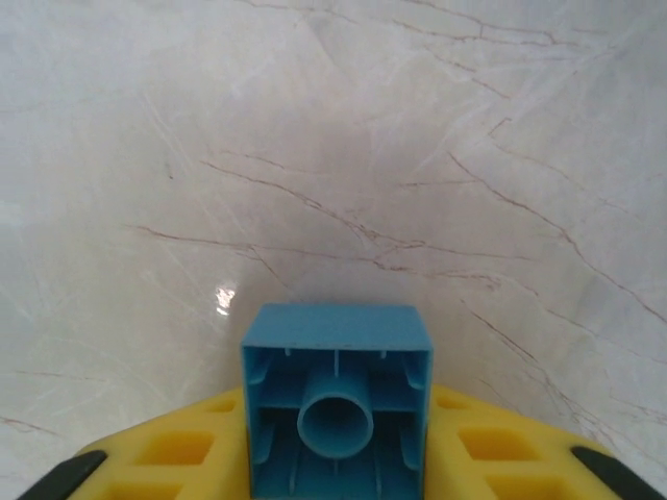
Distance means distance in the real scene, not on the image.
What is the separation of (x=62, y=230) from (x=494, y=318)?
0.099m

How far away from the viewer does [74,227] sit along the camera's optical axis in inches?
3.66

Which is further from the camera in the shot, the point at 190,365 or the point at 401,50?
the point at 190,365

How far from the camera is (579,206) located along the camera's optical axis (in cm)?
8.0

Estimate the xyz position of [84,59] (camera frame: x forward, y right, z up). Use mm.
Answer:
(84, -51, 40)

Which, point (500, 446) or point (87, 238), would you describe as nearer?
point (500, 446)

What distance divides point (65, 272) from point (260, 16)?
72 millimetres

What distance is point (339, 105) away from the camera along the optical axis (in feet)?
0.265

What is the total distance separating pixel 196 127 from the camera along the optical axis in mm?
85

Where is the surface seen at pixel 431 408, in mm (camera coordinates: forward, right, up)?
(76, 19, -29)

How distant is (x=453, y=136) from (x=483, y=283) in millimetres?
31

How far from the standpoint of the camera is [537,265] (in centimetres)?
8.3

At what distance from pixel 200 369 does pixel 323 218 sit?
4.7cm

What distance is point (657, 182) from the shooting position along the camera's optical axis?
77mm

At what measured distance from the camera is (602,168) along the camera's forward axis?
7.8 centimetres

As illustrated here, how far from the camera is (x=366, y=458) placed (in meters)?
0.075
